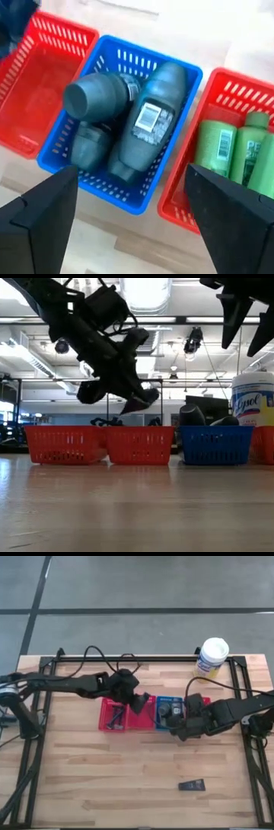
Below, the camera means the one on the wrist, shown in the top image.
Does the extended centerline of the gripper come within 4 cm of the blue basket at x=116, y=189?
No.

What is the depth value of the blue basket at x=116, y=189? No need to be exact.
26 cm.

